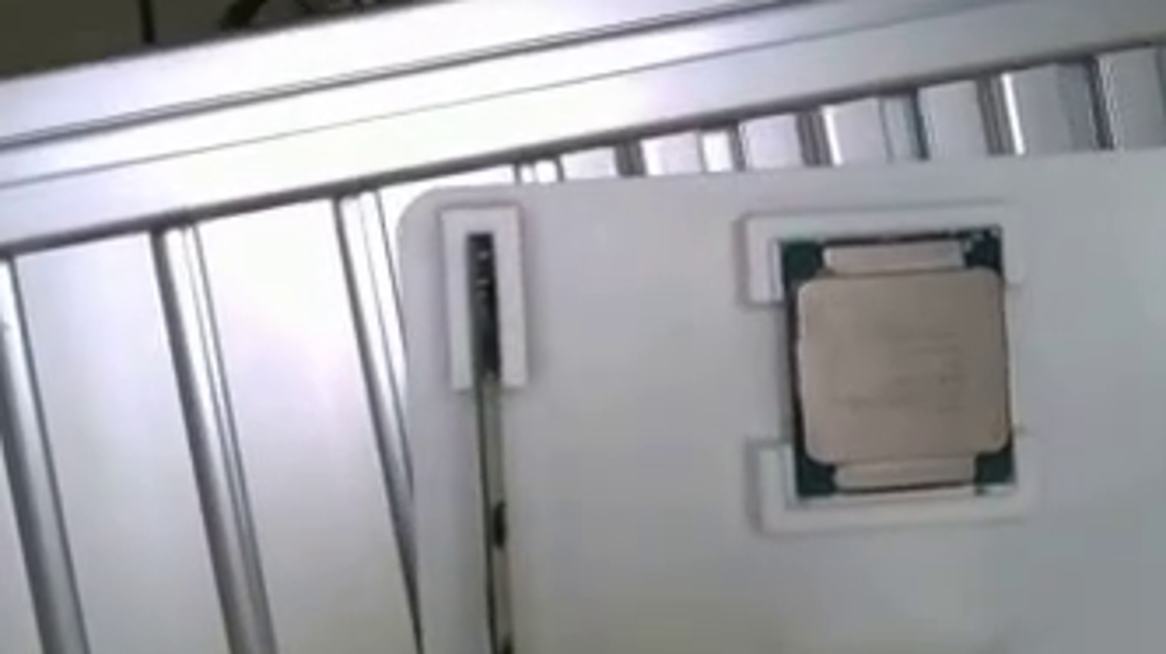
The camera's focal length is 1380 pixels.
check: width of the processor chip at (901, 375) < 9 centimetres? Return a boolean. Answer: True
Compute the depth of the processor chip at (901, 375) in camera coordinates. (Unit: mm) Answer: 276
